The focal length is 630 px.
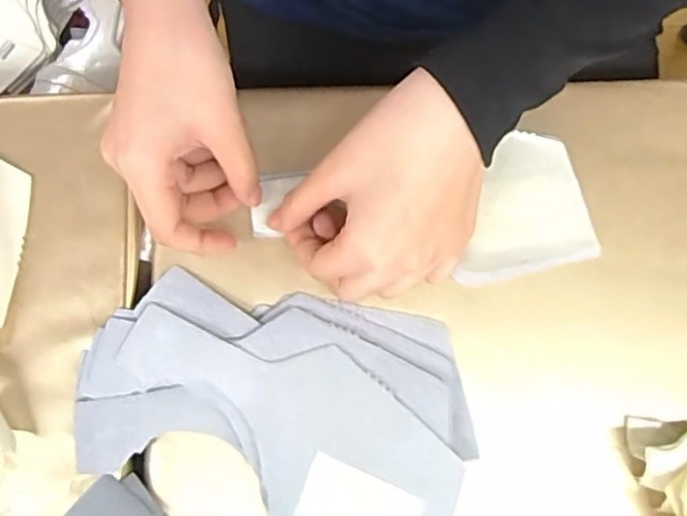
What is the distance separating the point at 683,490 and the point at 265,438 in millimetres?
196

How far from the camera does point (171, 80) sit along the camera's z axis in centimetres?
29.0

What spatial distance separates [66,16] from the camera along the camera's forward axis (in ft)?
2.222

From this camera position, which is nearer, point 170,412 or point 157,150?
point 157,150

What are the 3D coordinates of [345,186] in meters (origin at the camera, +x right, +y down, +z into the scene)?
(0.000, -0.035, 0.302)

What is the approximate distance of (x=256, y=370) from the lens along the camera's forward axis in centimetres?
33.3

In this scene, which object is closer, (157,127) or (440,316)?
(157,127)

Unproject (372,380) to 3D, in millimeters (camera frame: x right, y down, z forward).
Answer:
(13, 59, 334)

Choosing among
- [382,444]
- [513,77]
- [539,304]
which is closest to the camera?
[513,77]

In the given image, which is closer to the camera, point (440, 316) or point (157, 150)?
point (157, 150)

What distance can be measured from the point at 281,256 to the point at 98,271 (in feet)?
0.335

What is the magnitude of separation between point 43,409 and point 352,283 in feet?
0.575

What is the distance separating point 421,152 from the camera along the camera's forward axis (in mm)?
287

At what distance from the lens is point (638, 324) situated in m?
0.362

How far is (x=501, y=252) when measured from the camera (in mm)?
356

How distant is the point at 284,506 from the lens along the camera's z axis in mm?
326

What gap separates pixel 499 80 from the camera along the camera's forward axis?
28.4cm

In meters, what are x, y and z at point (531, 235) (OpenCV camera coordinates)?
(0.100, -0.014, 0.359)

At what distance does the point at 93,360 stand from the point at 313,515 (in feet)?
0.439

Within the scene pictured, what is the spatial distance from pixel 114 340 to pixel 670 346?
290 mm

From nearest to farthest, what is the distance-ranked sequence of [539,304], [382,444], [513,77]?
[513,77]
[382,444]
[539,304]

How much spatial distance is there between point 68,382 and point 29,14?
492mm

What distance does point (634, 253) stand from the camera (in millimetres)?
364
